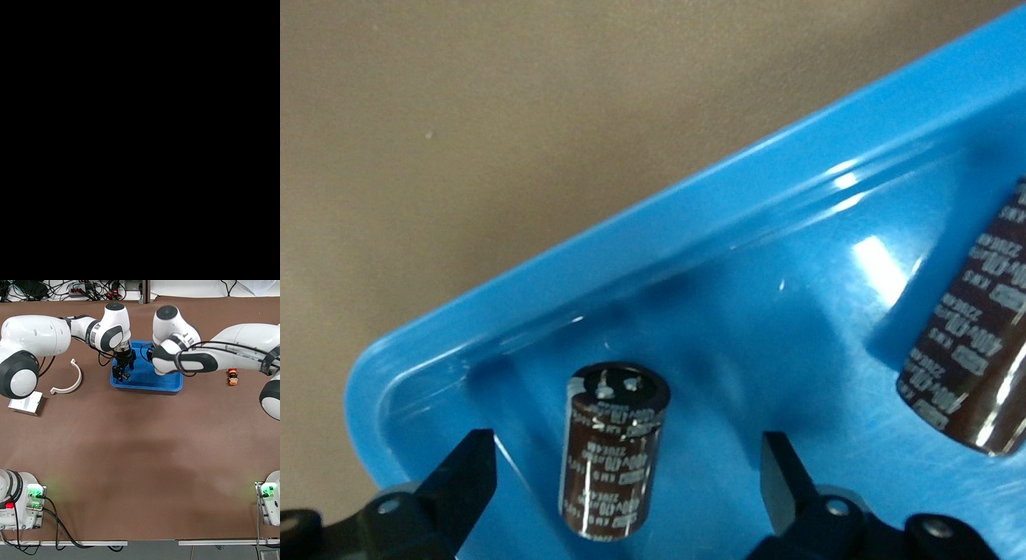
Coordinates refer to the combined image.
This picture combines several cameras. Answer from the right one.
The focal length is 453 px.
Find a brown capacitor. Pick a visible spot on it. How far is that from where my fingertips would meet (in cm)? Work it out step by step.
Where the fingertips would meet: at (628, 455), depth ≈ 16.4 cm
Brown capacitor: at (615, 450), depth ≈ 12.2 cm
Ahead = object depth − fingertip depth = 12.2 − 16.4 = -4.2 cm
Right of the fingertips ≈ -0.1 cm
Down from the fingertips ≈ -1.7 cm
Straight-line distance = √(ahead² + right² + down²) = √((-4.2)² + (-0.1)² + (-1.7)²) = 4.5 cm
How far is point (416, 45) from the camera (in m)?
0.130
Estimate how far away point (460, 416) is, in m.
0.156
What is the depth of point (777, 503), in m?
0.129
